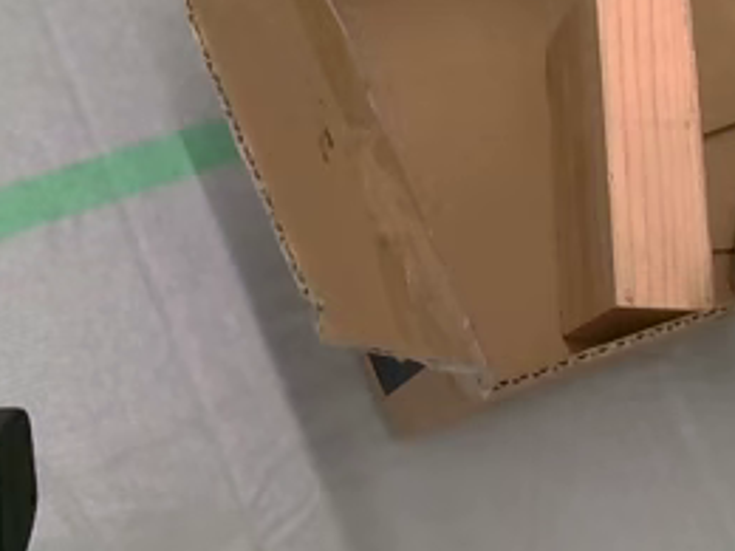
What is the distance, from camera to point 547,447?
40.9cm

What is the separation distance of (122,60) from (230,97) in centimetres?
18.5

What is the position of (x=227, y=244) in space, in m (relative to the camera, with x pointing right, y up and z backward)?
(-0.051, 0.011, -0.407)

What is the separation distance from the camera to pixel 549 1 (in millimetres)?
458

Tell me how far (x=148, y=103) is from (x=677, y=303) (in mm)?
205

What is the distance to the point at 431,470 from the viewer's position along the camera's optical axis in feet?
1.306

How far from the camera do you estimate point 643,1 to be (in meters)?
0.390

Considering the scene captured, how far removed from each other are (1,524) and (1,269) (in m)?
0.308

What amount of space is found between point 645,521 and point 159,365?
18.5cm

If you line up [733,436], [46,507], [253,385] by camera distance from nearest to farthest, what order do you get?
[46,507], [253,385], [733,436]

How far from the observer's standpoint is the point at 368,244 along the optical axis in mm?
274

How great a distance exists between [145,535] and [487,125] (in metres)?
0.200

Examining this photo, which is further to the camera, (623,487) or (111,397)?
(623,487)

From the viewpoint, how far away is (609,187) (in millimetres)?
374

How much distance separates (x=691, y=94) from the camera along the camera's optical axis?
38.5cm

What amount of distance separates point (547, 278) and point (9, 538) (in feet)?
1.107

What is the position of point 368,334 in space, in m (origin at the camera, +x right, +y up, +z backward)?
(0.000, -0.013, -0.253)

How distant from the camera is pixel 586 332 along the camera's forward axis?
1.309 feet

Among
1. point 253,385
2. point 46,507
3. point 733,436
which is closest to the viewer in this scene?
point 46,507

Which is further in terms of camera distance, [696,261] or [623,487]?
[623,487]

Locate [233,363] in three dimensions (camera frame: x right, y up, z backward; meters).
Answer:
(-0.048, -0.031, -0.396)

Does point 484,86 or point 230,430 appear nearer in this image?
point 230,430

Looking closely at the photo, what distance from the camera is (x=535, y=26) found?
453 millimetres
